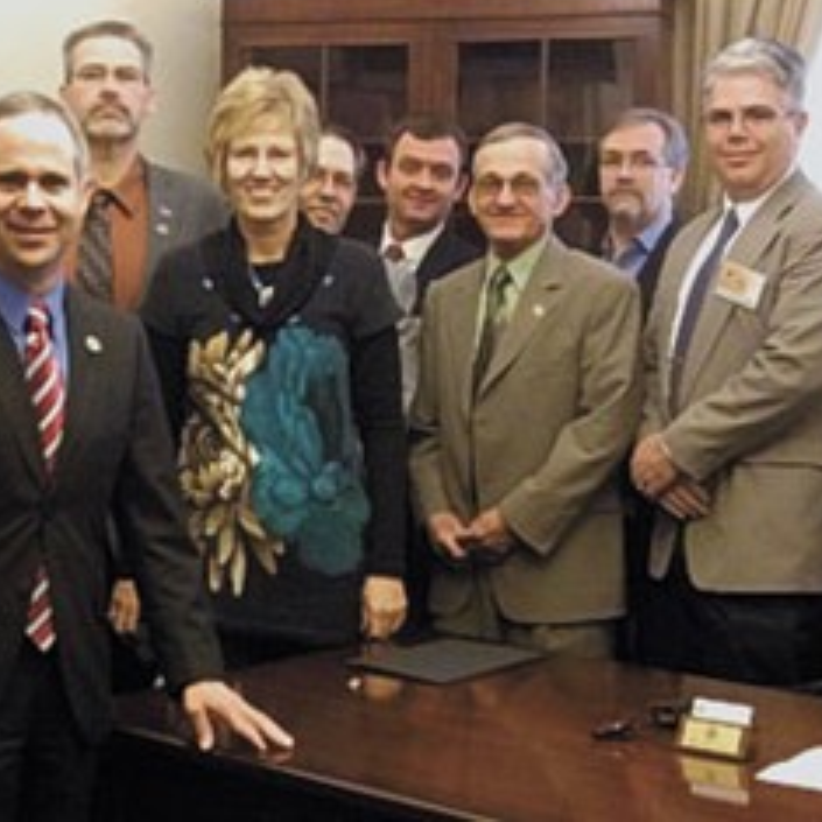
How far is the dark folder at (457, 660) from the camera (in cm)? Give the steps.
Edge pixels: (348, 661), (537, 660)
Physical size ≈ 29.4 cm
Size in pixels = √((537 − 348)² + (661 − 660)²) = 189 px
Focal length ≈ 1970 px
Depth = focal length × physical size / size in pixels = 1970 × 29.4 / 189 = 306.4 cm
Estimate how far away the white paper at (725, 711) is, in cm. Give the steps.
Edge pixels: (690, 706), (754, 717)
Physical size ≈ 8.5 cm
Size in pixels = √((754 − 690)² + (717 − 706)²) = 65 px
Depth = focal length × physical size / size in pixels = 1970 × 8.5 / 65 = 257.6 cm
